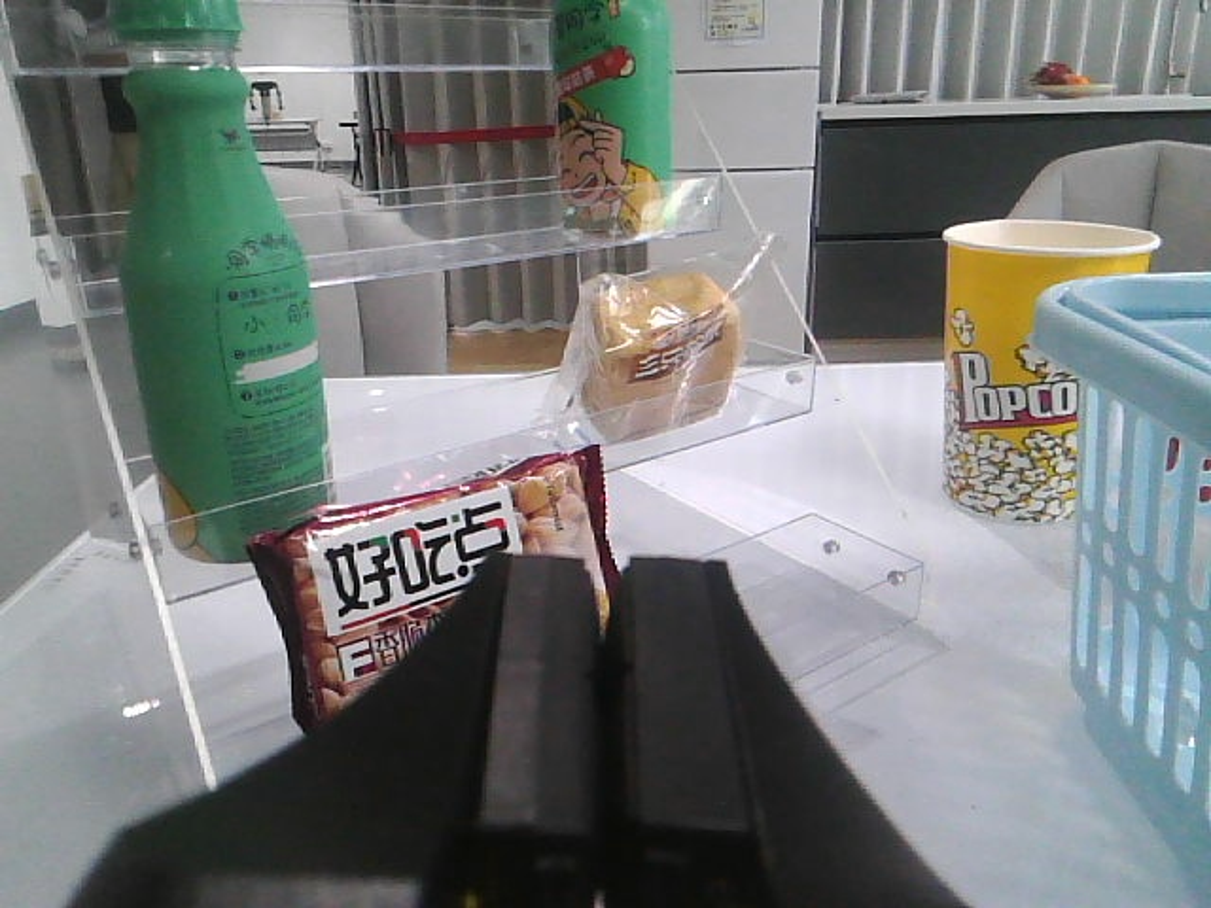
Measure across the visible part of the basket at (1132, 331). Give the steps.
Actual size ≈ 20.1 cm
Edges: (1121, 277), (1121, 772)
Size in pixels = 772 - 277 = 495 px
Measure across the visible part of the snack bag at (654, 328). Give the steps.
Actual size ≈ 8.6 cm
Edges: (579, 306), (743, 355)
Size in pixels = sqrt((743 - 579)^2 + (355 - 306)^2) = 171 px
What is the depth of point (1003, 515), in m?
0.591
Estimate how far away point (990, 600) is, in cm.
50.5
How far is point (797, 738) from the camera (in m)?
0.081
